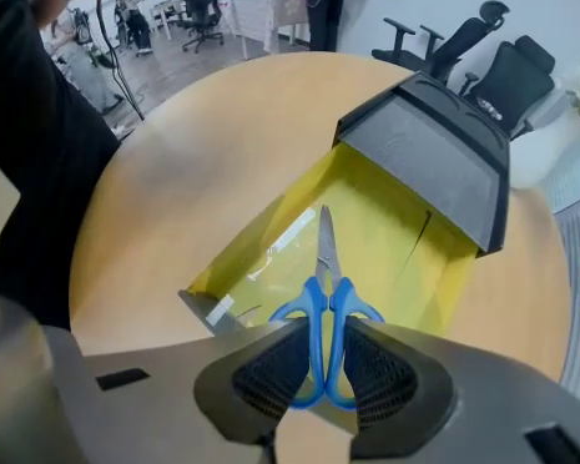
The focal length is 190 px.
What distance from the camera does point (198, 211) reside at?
21.5cm

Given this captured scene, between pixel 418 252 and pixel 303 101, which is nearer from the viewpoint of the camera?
pixel 418 252

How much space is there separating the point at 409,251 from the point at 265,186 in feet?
0.60

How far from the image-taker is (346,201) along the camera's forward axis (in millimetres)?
203

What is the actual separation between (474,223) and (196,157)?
0.35 m

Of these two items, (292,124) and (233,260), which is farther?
(292,124)

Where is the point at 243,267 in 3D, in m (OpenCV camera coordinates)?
(-0.045, 0.035, 0.184)

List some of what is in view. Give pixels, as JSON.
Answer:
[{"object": "scissors", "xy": [326, 282]}]

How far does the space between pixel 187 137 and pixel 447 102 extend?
1.300 ft

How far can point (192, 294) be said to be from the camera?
149 millimetres

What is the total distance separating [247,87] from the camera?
0.988 feet

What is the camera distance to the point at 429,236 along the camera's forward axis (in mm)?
184

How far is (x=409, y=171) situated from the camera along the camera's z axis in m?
0.16

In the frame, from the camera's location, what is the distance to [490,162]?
0.510 ft

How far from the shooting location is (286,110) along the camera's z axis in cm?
27.3

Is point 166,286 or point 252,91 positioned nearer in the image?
point 166,286

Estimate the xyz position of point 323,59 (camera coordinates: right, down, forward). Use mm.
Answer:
(62, -413, 347)

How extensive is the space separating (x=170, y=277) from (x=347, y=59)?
56.8 cm
